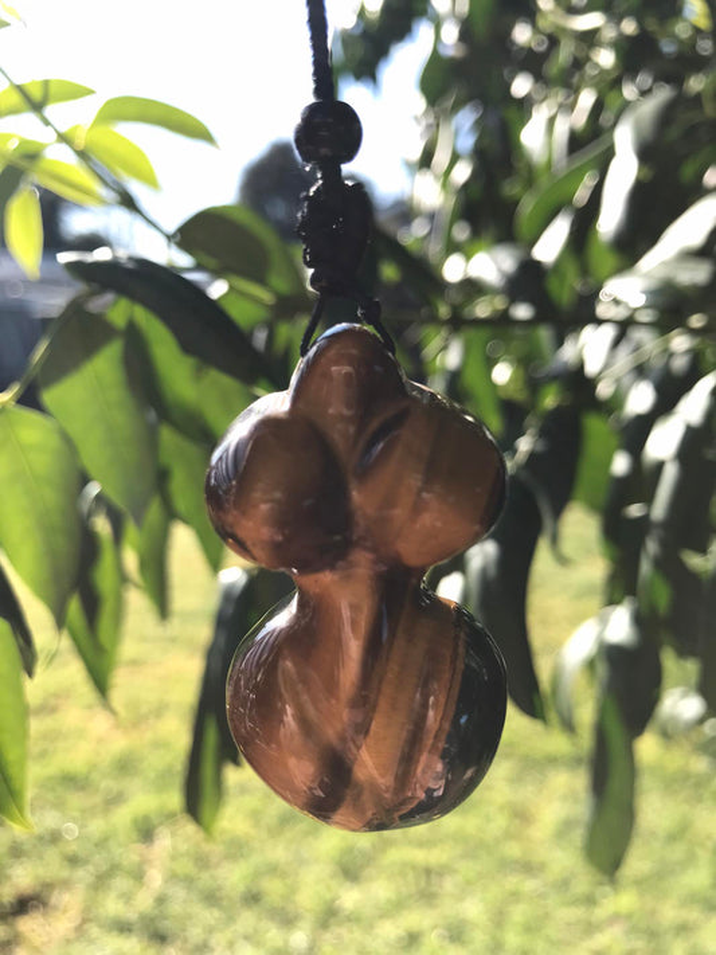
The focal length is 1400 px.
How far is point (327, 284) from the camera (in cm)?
14.2
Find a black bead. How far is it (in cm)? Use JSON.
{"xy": [328, 132], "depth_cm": 13.8}
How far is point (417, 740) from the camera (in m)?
0.129
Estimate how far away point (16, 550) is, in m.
0.166
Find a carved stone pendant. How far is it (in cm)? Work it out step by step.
Location: (363, 595)
Opposite edges: (343, 325), (375, 829)
Apparent size = √((375 − 343)² + (829 − 325)²) = 505 px
True size ≈ 4.7 cm
Depth = focal length × true size ÷ apparent size = 1400 × 4.7 ÷ 505 = 13.0 cm
